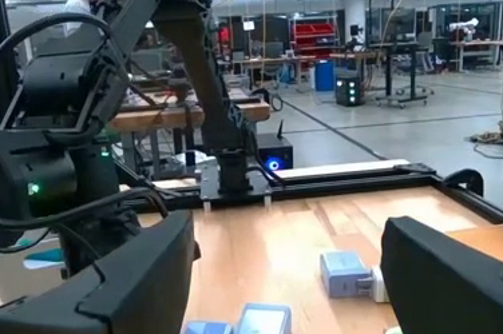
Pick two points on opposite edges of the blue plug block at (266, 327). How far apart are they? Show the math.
True span ≈ 4.8 cm
Edges: (237, 327), (289, 327)
Span in the image = 289 − 237 = 52 px
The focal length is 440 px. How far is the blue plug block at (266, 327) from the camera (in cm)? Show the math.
Depth = focal length × true span / span in the image = 440 × 4.8 / 52 = 40.6 cm
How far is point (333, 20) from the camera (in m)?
5.79
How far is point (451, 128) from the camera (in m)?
4.86
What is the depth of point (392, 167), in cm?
87.1
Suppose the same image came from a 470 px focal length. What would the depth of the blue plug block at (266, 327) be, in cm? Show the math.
Depth = focal length × true span / span in the image = 470 × 4.8 / 52 = 43.4 cm
